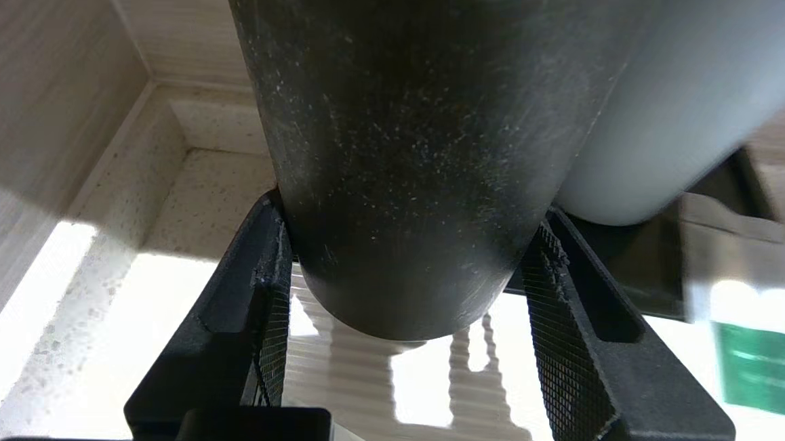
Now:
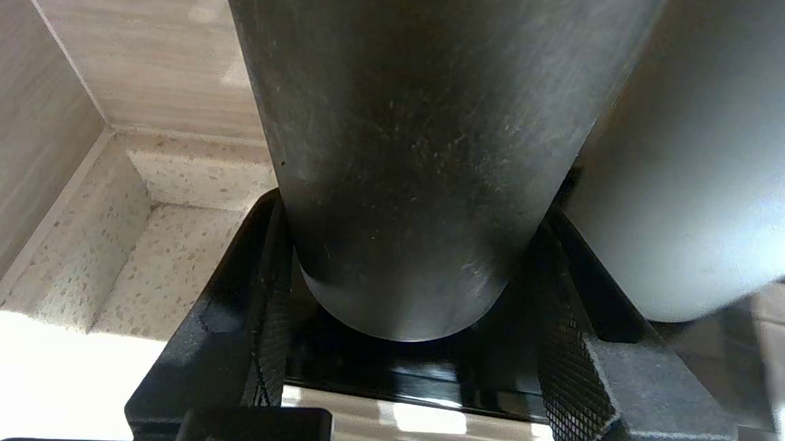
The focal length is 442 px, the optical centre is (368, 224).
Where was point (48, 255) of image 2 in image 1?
[109, 180]
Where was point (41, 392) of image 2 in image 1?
[107, 290]
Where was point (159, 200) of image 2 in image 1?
[193, 145]
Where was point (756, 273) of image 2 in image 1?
[669, 172]
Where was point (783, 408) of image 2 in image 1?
[692, 282]
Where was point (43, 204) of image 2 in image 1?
[103, 140]
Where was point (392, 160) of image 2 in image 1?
on the gripper
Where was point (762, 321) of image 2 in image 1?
[686, 222]
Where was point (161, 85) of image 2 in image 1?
[198, 40]
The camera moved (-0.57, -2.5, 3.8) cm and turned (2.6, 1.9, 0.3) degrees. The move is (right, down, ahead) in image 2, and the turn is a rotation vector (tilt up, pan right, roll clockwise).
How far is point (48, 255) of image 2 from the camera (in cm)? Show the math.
Same point in image 1: (109, 180)
Lens distortion: small
Without the rotation = (109, 180) rotated by (-2.6, -1.9, -0.3) degrees = (90, 201)
Shift in y = 201 - 255 = -54 px
Pixels from centre = 201 - 224 = -23 px
Depth = (focal length * move down - pixels from centre * move ahead) / shift = (442 * (-2.5) - (-23) * 3.8) / (-54) = (-1105 - (-87.4)) / (-54) = -1017.6 / (-54) = 18.8 cm
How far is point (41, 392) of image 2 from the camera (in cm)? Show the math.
Same point in image 1: (107, 290)
Lens distortion: small
Without the rotation = (107, 290) rotated by (-2.6, -1.9, -0.3) degrees = (85, 314)
Shift in y = 314 - 392 = -78 px
Pixels from centre = 314 - 224 = 90 px
Depth = (focal length * move down - pixels from centre * move ahead) / shift = (442 * (-2.5) - 90 * 3.8) / (-78) = (-1105 - 342) / (-78) = -1447 / (-78) = 18.6 cm
